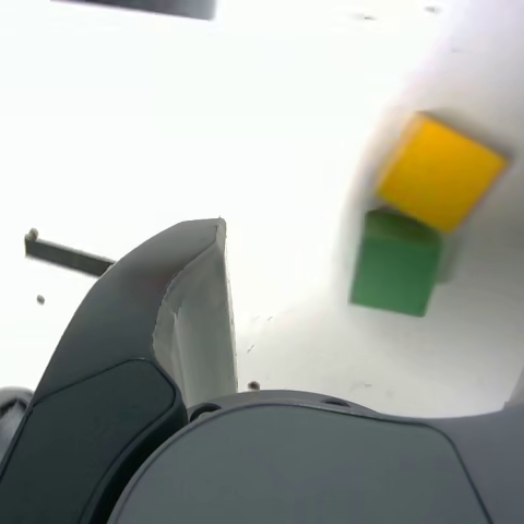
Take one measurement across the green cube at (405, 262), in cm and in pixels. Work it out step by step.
Actual size ~ 3.9 cm
Endpoints: (358, 254), (437, 269)
Size in the image = sqrt((437 - 358)**2 + (269 - 254)**2) = 80 px
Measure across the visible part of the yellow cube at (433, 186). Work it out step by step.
Actual size ~ 4.1 cm
Endpoints: (416, 219), (461, 135)
Size in the image = sqrt((461 - 416)**2 + (219 - 135)**2) = 95 px
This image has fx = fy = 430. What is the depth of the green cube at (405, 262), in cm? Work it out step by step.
Distance = focal length * actual size / size in the image = 430 * 3.9 / 80 = 21.0 cm
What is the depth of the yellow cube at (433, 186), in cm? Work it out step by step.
Distance = focal length * actual size / size in the image = 430 * 4.1 / 95 = 18.6 cm
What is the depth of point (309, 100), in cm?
23.4
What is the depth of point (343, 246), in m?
0.263
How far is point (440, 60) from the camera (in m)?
0.207
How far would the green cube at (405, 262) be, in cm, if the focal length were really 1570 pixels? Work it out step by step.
Distance = focal length * actual size / size in the image = 1570 * 3.9 / 80 = 76.5 cm
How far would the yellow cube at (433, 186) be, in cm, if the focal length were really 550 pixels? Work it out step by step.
Distance = focal length * actual size / size in the image = 550 * 4.1 / 95 = 23.7 cm
